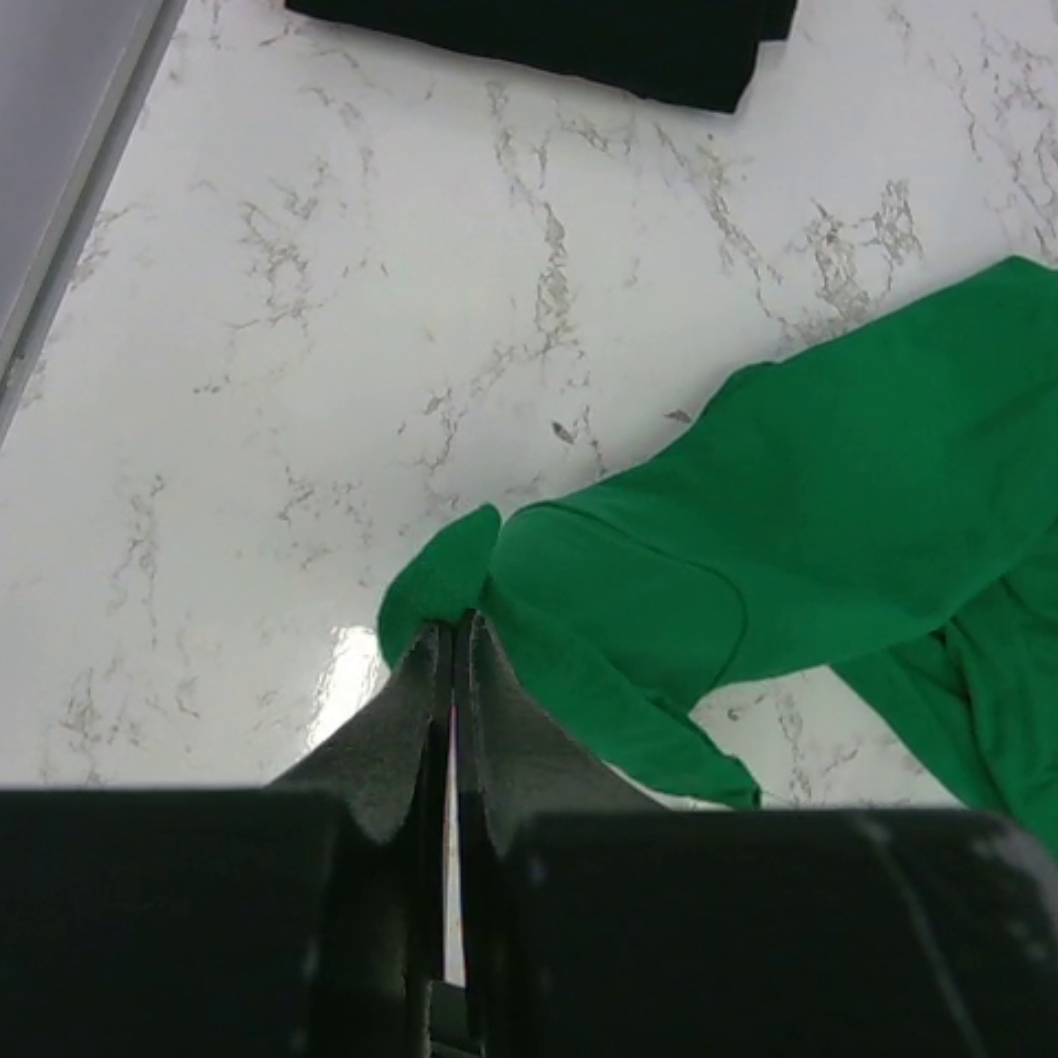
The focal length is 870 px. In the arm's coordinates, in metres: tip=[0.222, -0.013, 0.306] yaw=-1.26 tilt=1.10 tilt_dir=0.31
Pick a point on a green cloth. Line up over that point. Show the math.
Green cloth: pixel (909, 505)
Spot straight below the gripper: (455, 695)
Gap right in the picture ≈ 0.223 m
Gap up in the picture ≈ 0.090 m
Picture right, in the arm's axes = (cos(yaw), sin(yaw)) = (cos(-1.26), sin(-1.26)) = (0.306, -0.952)
Picture up, in the arm's axes = (-sin(yaw), cos(yaw)) = (0.952, 0.306)
Move = gap right × picture right + gap up × picture up = 0.223 × (0.306, -0.952) + 0.090 × (0.952, 0.306) = (0.154, -0.185) m
Target = tip + move = (0.222, -0.013) + (0.154, -0.185) = (0.376, -0.198) m
Length of the move = √(0.154² + (-0.185)²) = 0.241 m
Lined up before moving (within 0.02 m)? 0.241 ≥ 0.02, so no
